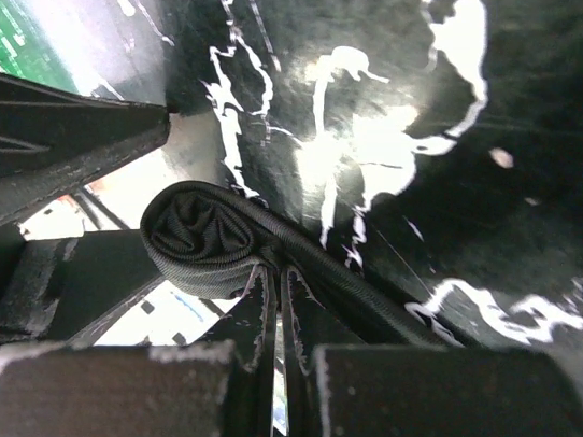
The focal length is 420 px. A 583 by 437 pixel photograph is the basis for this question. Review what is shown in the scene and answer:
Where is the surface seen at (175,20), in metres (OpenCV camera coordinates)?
(-0.027, -0.046, 0.097)

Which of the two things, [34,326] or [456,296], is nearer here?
[456,296]

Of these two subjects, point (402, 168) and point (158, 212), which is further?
point (158, 212)

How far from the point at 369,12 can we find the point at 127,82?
0.354 ft

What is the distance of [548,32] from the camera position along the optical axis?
0.154ft

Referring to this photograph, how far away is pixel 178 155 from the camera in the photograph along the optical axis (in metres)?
0.159

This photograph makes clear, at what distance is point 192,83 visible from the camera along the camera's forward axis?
11.2 centimetres

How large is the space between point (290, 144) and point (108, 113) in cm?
6.0

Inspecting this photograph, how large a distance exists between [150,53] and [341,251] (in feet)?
0.254

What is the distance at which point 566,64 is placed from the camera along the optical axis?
4.8 centimetres

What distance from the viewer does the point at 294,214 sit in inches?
4.89

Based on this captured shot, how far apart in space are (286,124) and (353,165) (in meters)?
0.018

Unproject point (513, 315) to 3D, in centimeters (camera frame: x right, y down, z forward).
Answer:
(4.5, 2.0, 8.6)

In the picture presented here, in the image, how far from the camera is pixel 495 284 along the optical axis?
83 mm

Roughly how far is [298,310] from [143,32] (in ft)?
0.274

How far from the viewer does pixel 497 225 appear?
72 millimetres

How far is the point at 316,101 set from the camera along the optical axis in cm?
8.2

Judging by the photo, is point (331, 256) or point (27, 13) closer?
point (331, 256)

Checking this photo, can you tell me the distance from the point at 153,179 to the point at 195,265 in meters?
0.087

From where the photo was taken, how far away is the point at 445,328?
0.356 feet

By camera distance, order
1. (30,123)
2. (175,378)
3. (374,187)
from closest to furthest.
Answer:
(175,378)
(374,187)
(30,123)

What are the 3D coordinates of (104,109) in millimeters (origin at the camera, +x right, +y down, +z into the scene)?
(-55, -32, 123)

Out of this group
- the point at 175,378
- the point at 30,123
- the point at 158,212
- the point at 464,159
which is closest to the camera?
the point at 175,378
